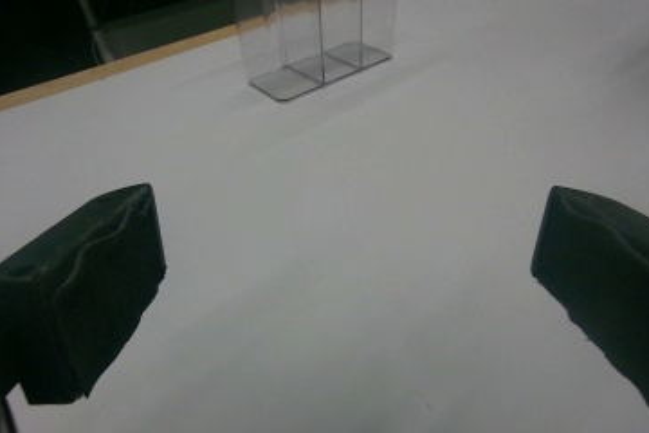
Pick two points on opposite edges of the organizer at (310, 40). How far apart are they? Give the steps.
Real size ≈ 13.4 cm
Edges: (242, 50), (392, 50)
Apparent size = 392 - 242 = 150 px
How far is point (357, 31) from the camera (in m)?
0.321
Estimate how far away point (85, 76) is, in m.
0.394
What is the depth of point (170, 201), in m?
0.233
